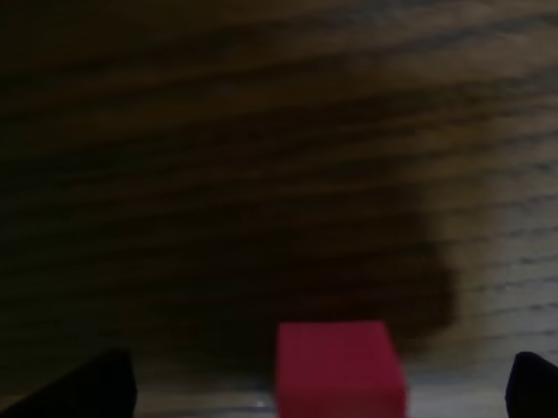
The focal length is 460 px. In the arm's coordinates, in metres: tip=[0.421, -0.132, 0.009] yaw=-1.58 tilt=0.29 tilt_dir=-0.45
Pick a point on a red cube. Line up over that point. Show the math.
Red cube: pixel (342, 393)
Spot straight below the gripper: (315, 379)
Gap right in the picture ≈ 0.003 m
Gap up in the picture ≈ 0.010 m, after correcting for the viewing angle (in raw pixels, the point is below the landing spot)
Picture right, in the arm's axes = (cos(yaw), sin(yaw)) = (cos(-1.58), sin(-1.58)) = (-0.009, -1.000)
Picture up, in the arm's axes = (-sin(yaw), cos(yaw)) = (1.000, -0.009)
Move = gap right × picture right + gap up × picture up = 0.003 × (-0.009, -1.000) + 0.010 × (1.000, -0.009) = (0.010, -0.003) m
Goal = tip + move = (0.421, -0.132) + (0.010, -0.003) = (0.431, -0.135) m
Length of the move = √(0.010² + (-0.003)²) = 0.010 m
Already lined up (within 0.02 m)? 0.010 < 0.02, so yes
